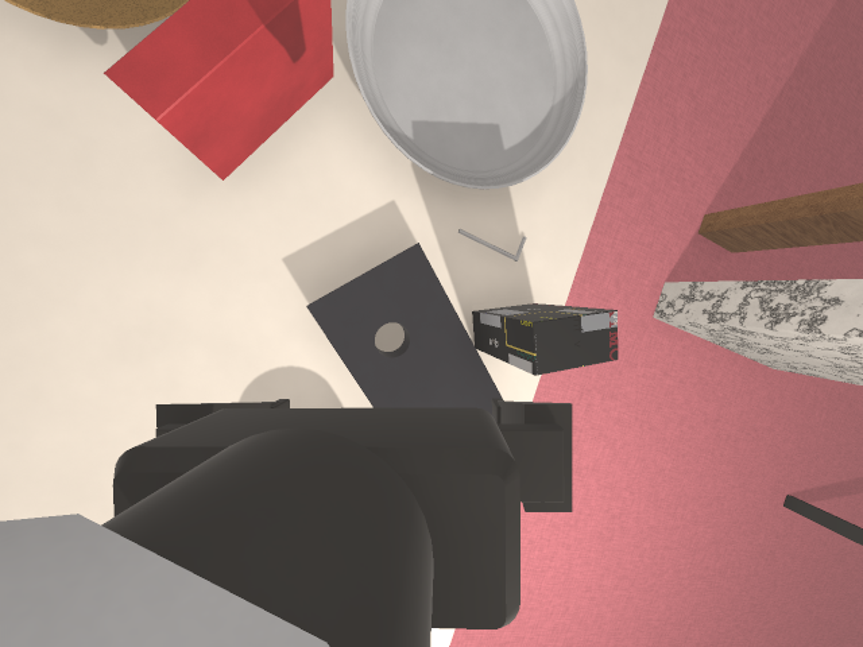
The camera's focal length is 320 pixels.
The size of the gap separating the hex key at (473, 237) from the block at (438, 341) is 5.1 cm.
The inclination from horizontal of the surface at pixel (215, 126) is 90°.
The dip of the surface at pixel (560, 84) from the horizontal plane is 30°.
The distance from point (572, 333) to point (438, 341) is 12.3 cm.
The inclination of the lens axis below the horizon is 73°.
